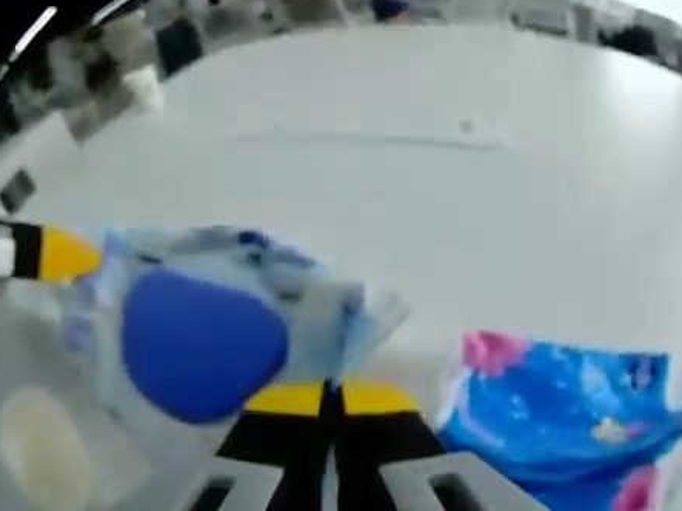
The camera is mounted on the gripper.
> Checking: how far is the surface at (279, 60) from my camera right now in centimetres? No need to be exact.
55 cm
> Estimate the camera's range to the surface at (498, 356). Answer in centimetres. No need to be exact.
13 cm
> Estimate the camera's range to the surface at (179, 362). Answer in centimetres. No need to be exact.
14 cm
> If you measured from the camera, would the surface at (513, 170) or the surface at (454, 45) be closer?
the surface at (513, 170)
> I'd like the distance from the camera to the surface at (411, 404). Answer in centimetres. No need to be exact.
9 cm
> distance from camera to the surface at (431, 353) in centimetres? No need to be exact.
15 cm
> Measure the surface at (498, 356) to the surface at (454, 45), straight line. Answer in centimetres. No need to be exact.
57 cm
